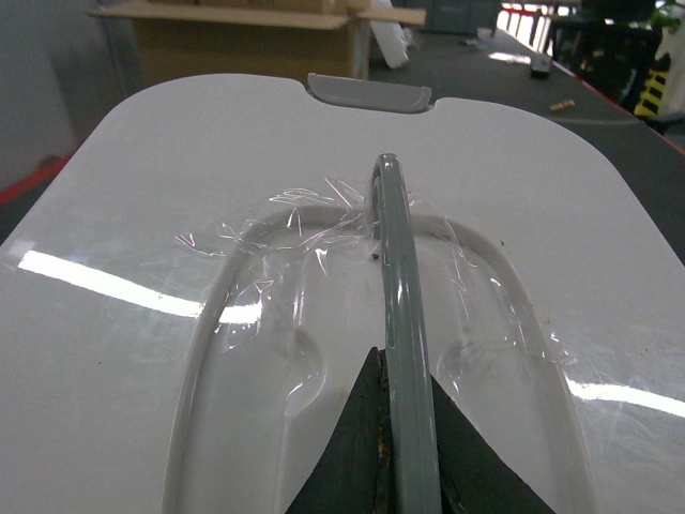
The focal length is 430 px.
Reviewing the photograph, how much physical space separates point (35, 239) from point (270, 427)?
0.10 meters

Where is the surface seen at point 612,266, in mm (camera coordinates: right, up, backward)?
(95, 0, -154)

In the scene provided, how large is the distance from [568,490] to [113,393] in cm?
11.3

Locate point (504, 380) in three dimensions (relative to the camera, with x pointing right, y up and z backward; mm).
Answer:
(43, -32, -119)

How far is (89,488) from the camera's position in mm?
95

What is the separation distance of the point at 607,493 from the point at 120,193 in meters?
0.18

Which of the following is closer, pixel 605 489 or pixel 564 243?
pixel 605 489

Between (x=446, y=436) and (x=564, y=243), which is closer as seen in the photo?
(x=446, y=436)

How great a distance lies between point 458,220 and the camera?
0.16 m

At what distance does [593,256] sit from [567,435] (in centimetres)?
7.5

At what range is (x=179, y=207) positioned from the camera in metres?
0.16

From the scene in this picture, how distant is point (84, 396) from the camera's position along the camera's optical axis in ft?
0.35

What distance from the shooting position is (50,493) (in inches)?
3.73

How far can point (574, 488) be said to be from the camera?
10.1 centimetres

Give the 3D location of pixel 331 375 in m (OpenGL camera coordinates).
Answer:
(-0.005, -0.030, -0.117)

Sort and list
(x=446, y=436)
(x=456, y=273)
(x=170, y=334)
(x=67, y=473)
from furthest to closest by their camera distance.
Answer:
(x=456, y=273) > (x=170, y=334) > (x=67, y=473) > (x=446, y=436)

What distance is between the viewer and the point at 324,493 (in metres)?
0.06

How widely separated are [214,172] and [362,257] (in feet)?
0.24

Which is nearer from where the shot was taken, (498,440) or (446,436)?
(446,436)

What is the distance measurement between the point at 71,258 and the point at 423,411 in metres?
0.12

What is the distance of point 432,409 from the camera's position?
7.3 centimetres

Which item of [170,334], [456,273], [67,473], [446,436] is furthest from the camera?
[456,273]

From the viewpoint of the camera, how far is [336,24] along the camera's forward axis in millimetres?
711
